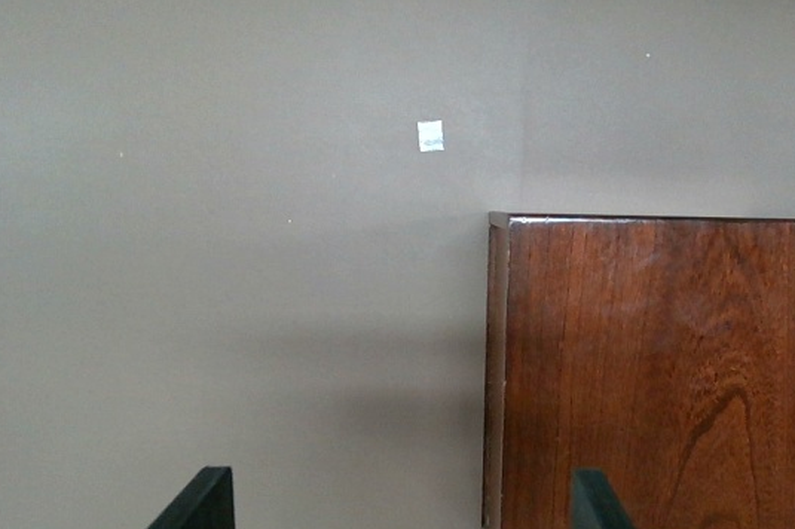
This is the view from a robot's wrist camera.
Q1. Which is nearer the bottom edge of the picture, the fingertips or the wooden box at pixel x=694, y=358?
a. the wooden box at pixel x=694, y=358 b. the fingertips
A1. b

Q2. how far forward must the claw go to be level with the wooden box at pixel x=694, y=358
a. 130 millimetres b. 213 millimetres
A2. b

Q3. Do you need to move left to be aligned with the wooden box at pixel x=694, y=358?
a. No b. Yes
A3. a

